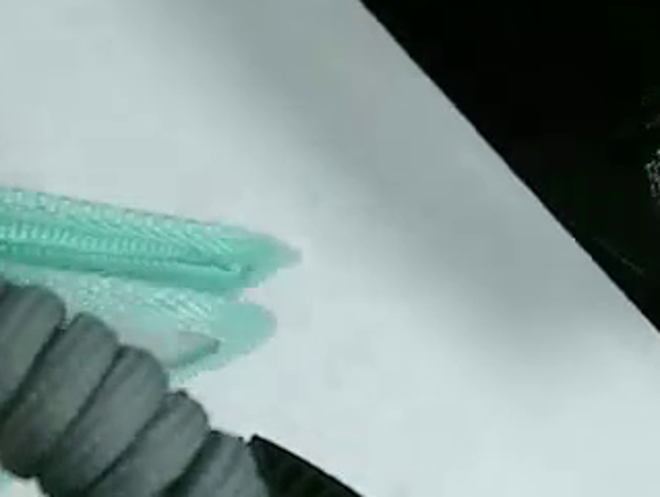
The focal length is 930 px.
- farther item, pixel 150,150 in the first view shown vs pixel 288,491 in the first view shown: pixel 150,150 in the first view shown
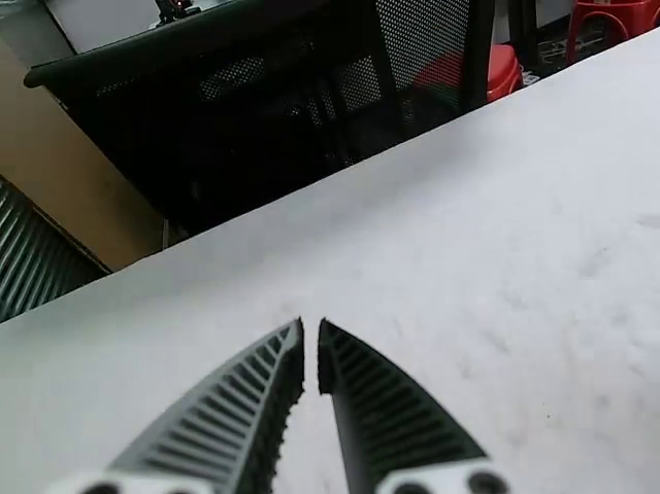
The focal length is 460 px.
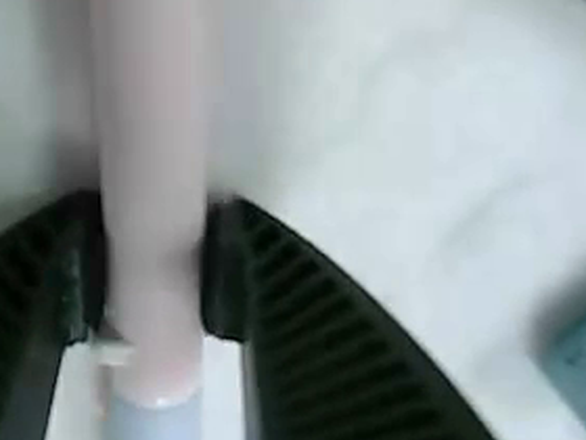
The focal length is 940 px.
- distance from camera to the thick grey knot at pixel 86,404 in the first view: 0.094 meters
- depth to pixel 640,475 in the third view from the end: 0.484 meters
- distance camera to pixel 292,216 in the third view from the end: 0.449 meters
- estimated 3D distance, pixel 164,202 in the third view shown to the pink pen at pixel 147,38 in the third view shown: 0.021 meters
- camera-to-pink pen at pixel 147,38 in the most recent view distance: 0.112 meters
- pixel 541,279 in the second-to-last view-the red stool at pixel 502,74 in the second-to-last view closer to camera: pixel 541,279 in the second-to-last view
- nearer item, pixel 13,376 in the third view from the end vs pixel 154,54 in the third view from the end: pixel 13,376 in the third view from the end
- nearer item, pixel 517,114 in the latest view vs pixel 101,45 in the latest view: pixel 101,45 in the latest view
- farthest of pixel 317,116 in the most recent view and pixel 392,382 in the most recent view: pixel 317,116 in the most recent view
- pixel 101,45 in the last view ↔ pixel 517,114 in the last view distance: 0.063 meters
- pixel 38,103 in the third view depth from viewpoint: 0.122 meters
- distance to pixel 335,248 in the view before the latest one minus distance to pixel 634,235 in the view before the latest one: 0.091 meters
